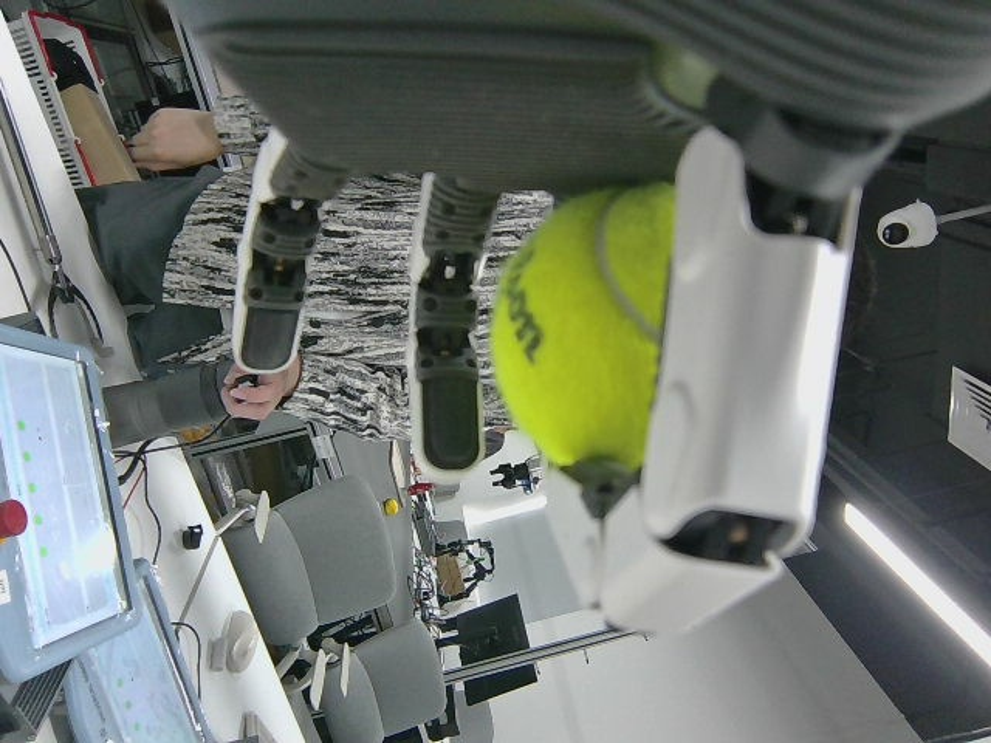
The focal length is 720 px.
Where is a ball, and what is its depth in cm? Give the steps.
Position in the image: (587, 327)
Opposite edges: (561, 469), (593, 192)
Apparent size = √((593 - 561)² + (469 - 192)²) = 279 px
True size ≈ 4.1 cm
Distance from the camera = focal length × true size / apparent size = 720 × 4.1 / 279 = 10.6 cm
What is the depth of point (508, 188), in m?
0.103
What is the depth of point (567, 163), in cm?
9.7
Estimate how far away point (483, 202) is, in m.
0.179
